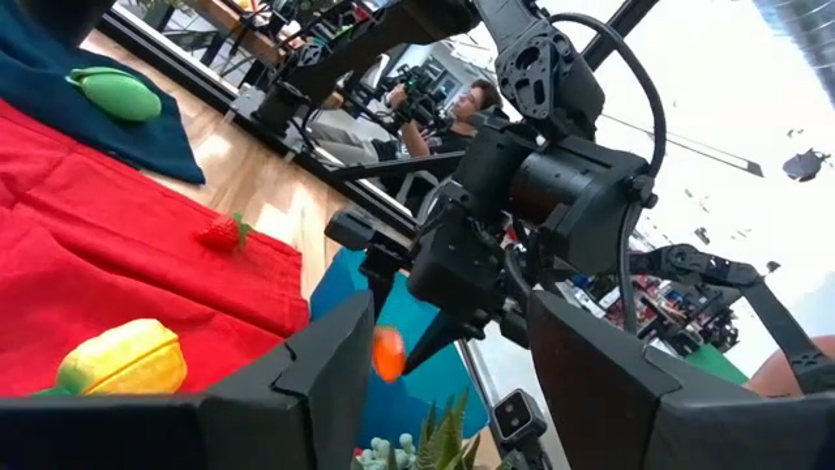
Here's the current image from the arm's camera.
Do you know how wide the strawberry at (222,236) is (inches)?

1.4 inches

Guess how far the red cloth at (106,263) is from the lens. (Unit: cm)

28.6 centimeters

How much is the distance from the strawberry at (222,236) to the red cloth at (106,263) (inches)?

4.3 inches

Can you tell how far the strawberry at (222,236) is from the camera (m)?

0.388 meters

